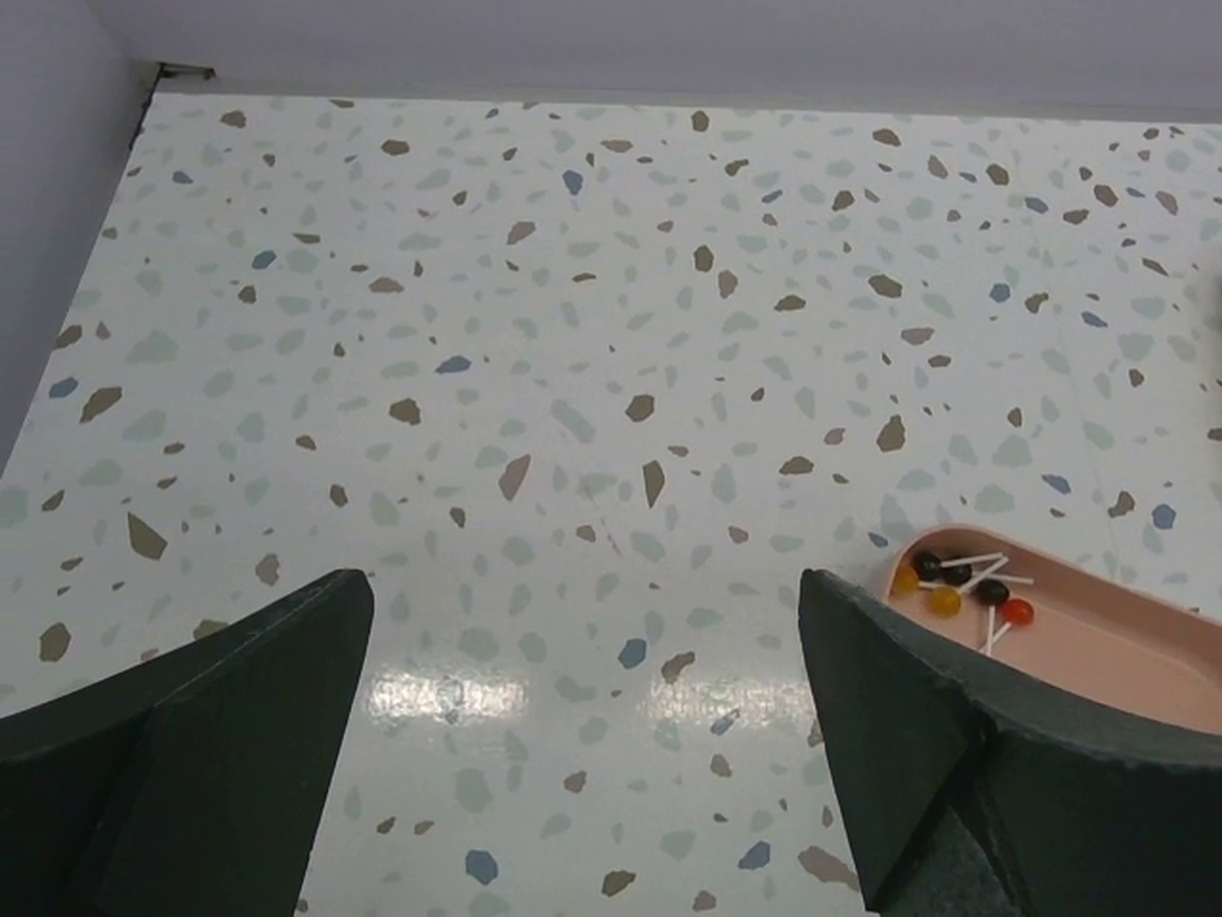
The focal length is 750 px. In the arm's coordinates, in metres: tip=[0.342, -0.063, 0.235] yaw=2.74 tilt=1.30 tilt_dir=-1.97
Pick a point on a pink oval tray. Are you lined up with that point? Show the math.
Pink oval tray: at (1104, 640)
Going straight down, the gripper lands at: (601, 726)
Error right in the image ≈ 0.248 m
Error up in the image ≈ 0.038 m
Image right, in the arm's axes = (cos(yaw), sin(yaw)) = (cos(2.74), sin(2.74)) = (-0.920, 0.391)
Image up, in the arm's axes = (-sin(yaw), cos(yaw)) = (-0.391, -0.920)
Move = error right × image right + error up × image up = 0.248 × (-0.920, 0.391) + 0.038 × (-0.391, -0.920) = (-0.243, 0.062) m
Goal = tip + move = (0.342, -0.063) + (-0.243, 0.062) = (0.099, -0.001) m
Distance to move = √((-0.243)² + 0.062²) = 0.251 m
Lined up (within 0.02 m)? 0.251 ≥ 0.02, so no
